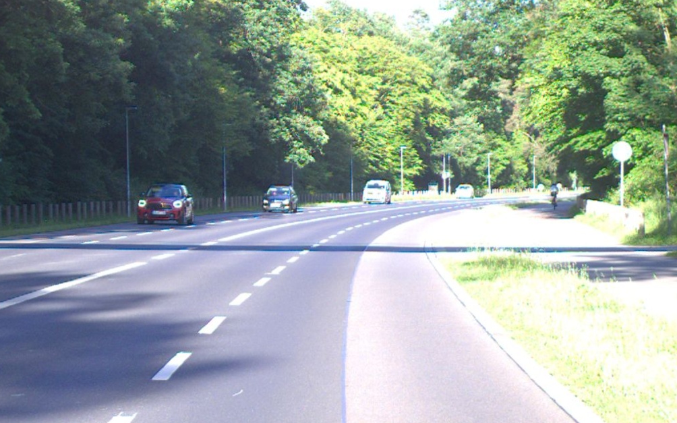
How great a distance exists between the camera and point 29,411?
15597mm

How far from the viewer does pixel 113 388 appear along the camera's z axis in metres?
17.5

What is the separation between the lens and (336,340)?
23054 millimetres

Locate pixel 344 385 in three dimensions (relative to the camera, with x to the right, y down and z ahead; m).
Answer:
(0.04, 1.33, 17.83)

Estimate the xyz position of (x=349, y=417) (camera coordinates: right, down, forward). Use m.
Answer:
(0.07, 1.37, 15.48)

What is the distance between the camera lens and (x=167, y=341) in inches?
895

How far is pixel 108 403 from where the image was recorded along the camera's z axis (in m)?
16.3

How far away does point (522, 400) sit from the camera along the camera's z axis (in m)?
17.0

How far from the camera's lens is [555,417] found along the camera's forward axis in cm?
1574

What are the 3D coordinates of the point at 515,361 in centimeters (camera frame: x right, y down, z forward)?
(160, 134, 2088)

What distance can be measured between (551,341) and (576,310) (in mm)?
4572

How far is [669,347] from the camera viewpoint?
67.8ft

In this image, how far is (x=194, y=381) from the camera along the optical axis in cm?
1816
